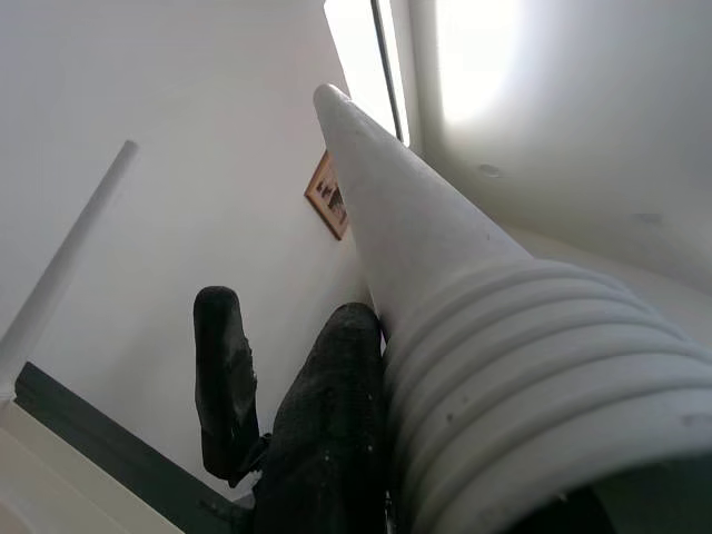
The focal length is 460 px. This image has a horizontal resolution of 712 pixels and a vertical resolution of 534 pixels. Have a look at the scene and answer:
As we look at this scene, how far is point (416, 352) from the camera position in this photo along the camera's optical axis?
0.251 feet

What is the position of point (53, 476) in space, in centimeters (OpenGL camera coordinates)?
(-29.9, -20.4, -43.1)

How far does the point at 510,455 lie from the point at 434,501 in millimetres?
12

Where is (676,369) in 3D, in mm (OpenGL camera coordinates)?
(57, -19, -82)

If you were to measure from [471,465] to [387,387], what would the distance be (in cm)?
1.9

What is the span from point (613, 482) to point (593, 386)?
0.014 m

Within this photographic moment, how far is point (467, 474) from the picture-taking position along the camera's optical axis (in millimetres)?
63

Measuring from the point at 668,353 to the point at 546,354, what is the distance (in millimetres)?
37

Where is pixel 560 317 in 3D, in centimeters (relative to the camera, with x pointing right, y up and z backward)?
(3.3, -0.9, -7.5)

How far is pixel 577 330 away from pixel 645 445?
1.8 centimetres

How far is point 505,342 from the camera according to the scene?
2.93 inches

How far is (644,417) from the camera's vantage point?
0.067m

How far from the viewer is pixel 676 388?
0.253 ft

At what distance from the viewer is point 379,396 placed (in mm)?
74

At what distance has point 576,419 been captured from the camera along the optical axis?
6.0cm

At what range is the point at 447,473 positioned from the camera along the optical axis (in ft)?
0.210

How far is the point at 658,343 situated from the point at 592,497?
4.3 cm

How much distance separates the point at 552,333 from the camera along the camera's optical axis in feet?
0.239
